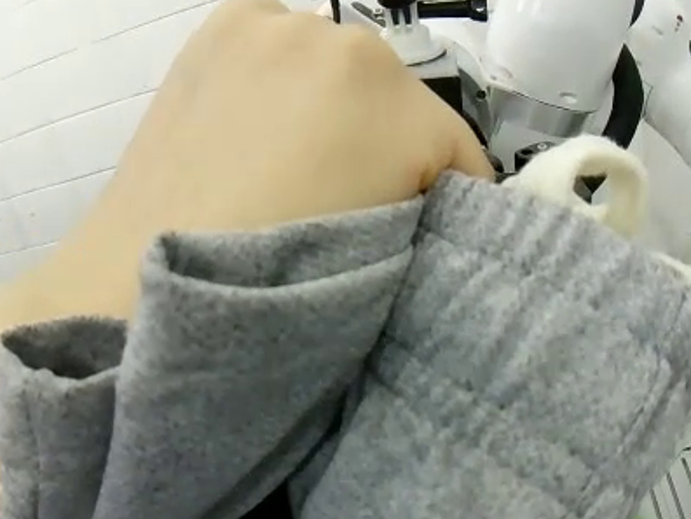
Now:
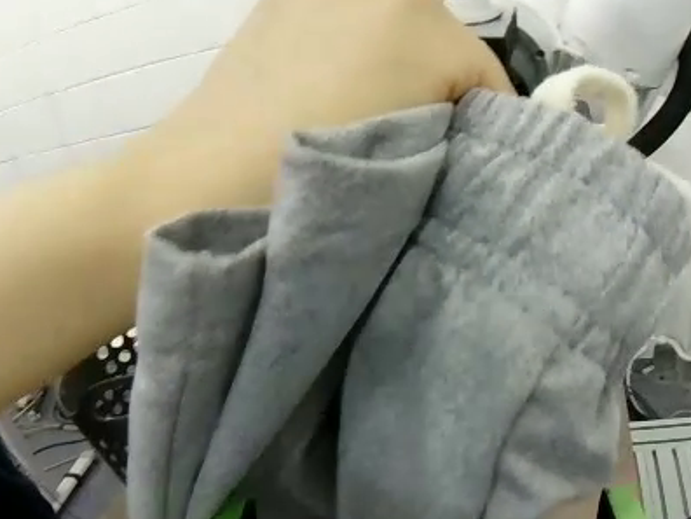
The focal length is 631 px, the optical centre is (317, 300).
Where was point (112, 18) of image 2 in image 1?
[47, 66]
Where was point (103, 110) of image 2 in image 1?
[43, 161]
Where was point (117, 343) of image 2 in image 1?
hidden
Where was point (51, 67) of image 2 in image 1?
out of view
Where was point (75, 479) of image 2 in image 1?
out of view
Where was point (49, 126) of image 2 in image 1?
out of view
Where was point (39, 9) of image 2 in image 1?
out of view
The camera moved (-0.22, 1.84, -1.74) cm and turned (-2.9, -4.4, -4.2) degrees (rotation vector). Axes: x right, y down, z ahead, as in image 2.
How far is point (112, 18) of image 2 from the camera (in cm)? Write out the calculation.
Match in image 1: (47, 66)
Lens distortion: too large to triangulate
Depth by eye ≈ 174.4 cm
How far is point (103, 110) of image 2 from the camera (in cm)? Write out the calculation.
Match in image 1: (43, 161)
Lens distortion: too large to triangulate
Depth by eye ≈ 190.3 cm
